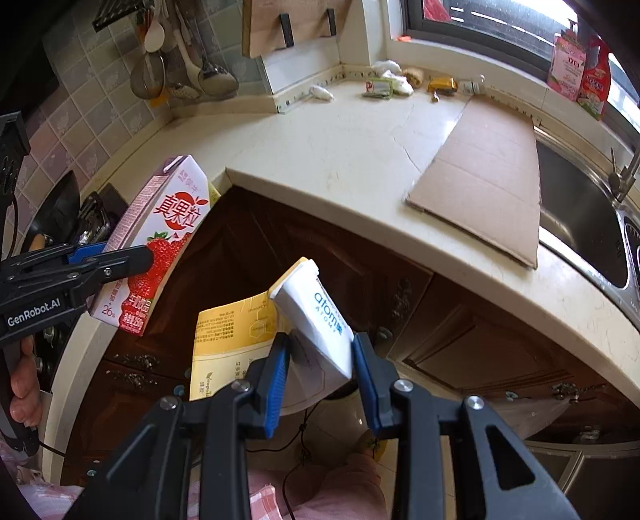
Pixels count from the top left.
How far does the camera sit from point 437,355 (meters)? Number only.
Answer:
0.546
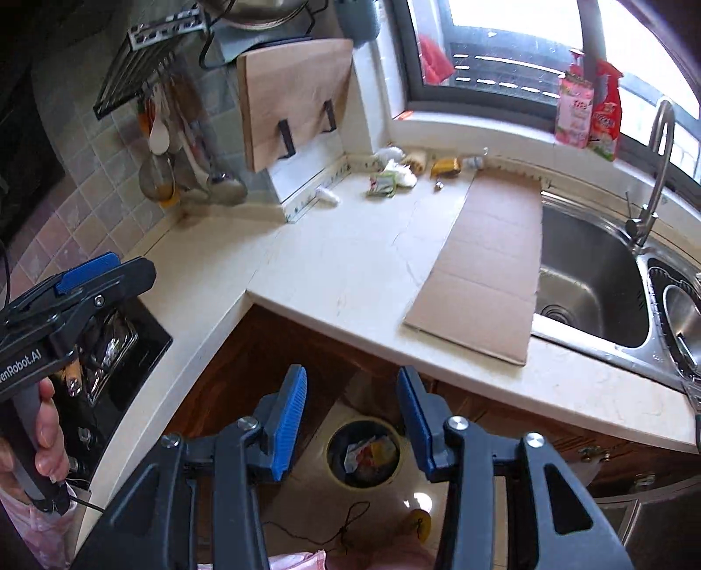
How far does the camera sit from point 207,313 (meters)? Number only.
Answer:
0.439
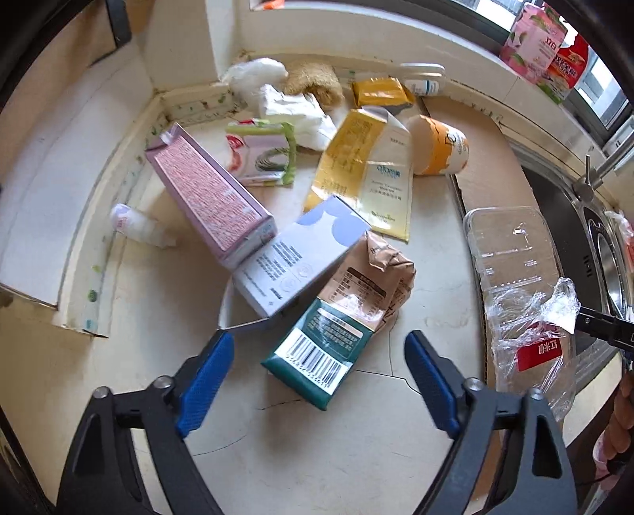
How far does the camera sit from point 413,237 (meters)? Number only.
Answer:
0.178
